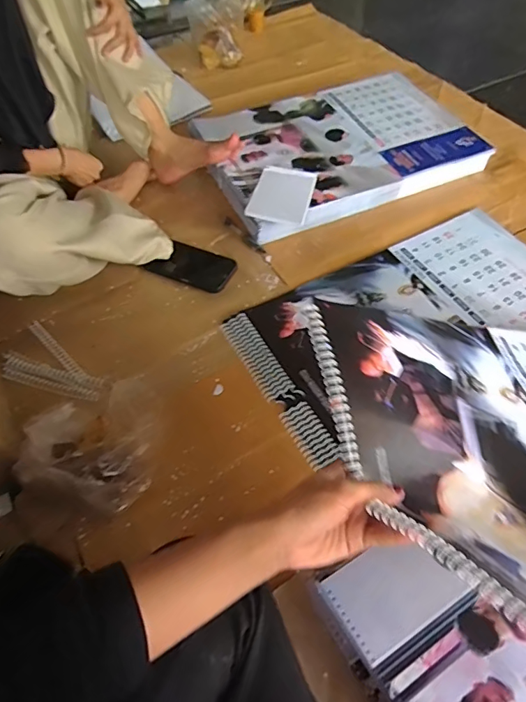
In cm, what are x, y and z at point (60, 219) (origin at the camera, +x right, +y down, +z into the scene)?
(-28.1, -18.2, 66.4)

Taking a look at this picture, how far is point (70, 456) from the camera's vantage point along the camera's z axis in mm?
529

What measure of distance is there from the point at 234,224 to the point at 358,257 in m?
0.249

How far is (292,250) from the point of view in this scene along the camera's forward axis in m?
0.858

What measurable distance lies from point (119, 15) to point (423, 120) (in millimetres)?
636

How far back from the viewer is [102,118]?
1.085 metres

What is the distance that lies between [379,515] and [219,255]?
0.634 meters

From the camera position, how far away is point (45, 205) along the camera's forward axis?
25.63 inches

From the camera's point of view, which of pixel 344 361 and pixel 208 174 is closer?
pixel 344 361

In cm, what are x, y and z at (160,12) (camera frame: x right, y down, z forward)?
(-34.5, -113.8, 162.6)

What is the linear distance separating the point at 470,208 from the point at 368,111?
1.098 ft

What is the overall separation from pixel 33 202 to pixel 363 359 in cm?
48.6

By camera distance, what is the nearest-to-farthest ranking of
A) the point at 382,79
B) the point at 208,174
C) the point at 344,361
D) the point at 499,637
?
the point at 344,361 < the point at 499,637 < the point at 208,174 < the point at 382,79

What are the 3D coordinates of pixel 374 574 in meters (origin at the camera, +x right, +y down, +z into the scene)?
(0.126, 0.251, 0.515)

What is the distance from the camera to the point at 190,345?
76.0 cm

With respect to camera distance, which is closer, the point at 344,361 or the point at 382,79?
the point at 344,361

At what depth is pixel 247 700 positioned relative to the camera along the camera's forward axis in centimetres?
39.1

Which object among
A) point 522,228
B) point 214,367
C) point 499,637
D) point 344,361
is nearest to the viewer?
point 344,361

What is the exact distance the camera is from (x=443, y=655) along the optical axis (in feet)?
1.560

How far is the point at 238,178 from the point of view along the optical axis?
93.6 cm

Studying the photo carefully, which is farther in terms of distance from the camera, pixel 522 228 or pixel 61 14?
pixel 522 228

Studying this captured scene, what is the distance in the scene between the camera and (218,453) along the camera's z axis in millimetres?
652

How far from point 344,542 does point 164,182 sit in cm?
85.7
